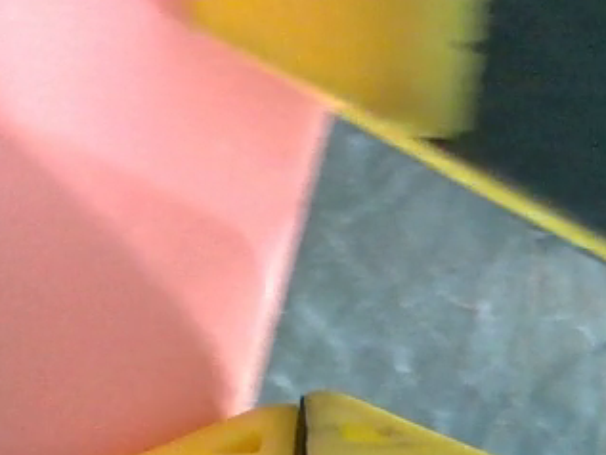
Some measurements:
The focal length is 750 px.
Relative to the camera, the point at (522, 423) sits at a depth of 0.195 metres.
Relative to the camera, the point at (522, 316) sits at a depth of 0.199 metres.
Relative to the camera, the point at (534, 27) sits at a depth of 0.056 metres.
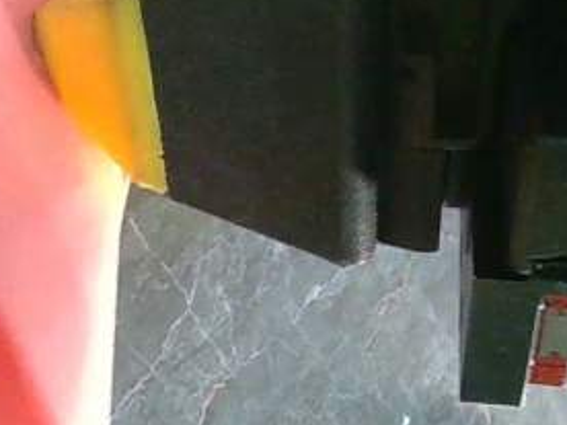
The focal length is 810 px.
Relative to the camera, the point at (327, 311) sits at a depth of 0.211 metres.
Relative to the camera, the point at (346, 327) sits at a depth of 0.217 metres.
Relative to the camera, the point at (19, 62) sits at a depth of 0.145 metres.
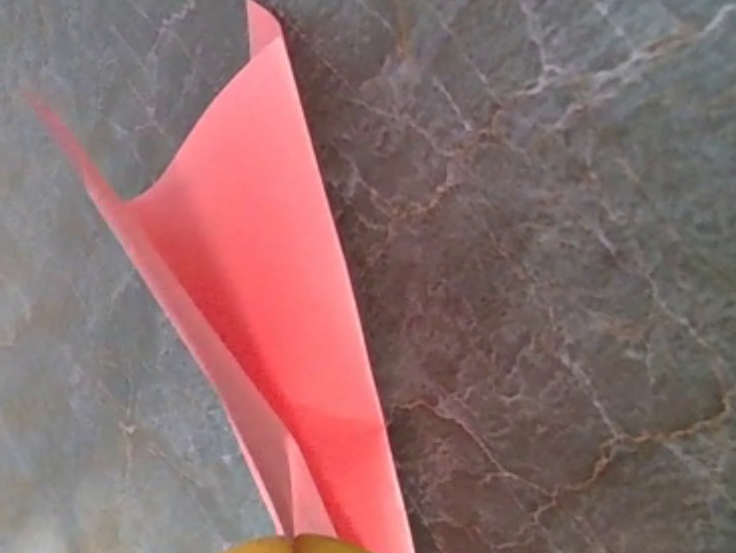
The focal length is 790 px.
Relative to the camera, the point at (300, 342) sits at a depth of 0.133 metres.
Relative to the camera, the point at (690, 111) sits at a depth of 0.078 metres.
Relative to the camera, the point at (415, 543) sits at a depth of 0.142 metres.
